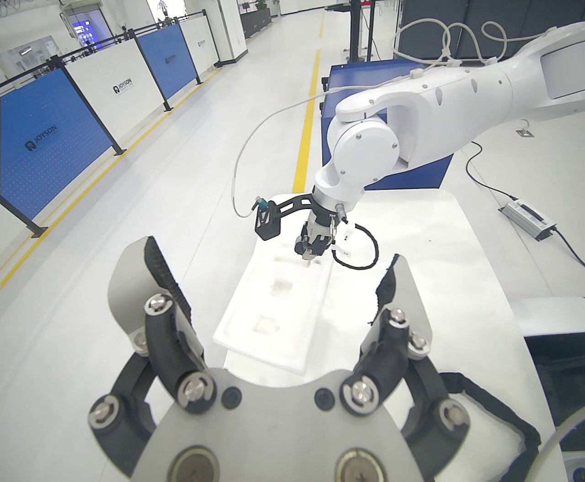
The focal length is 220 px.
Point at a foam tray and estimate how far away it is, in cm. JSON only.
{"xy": [274, 310], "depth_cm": 48.6}
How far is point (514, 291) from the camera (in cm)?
100.7
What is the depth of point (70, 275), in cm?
156.9
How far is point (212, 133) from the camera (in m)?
2.73
